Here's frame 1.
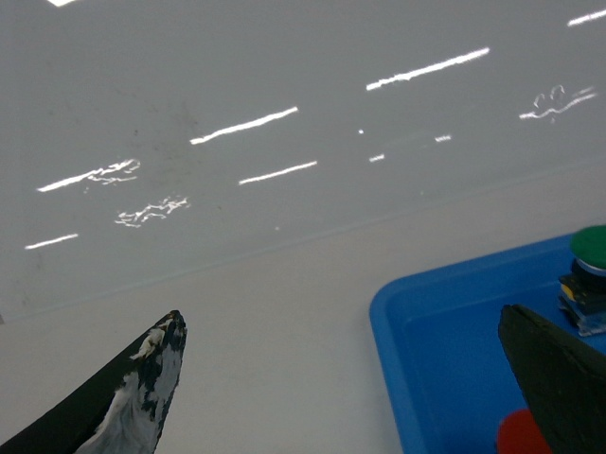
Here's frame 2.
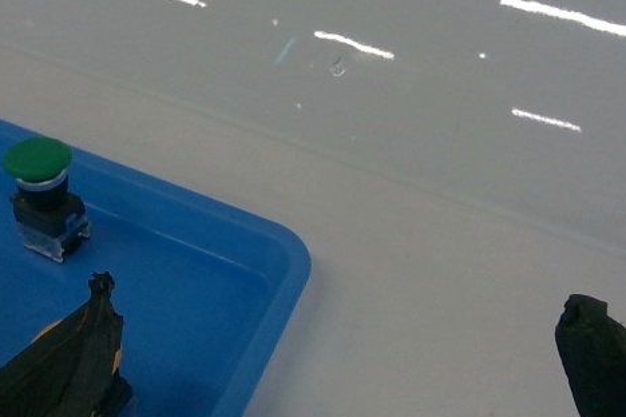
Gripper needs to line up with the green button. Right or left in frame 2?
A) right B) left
B
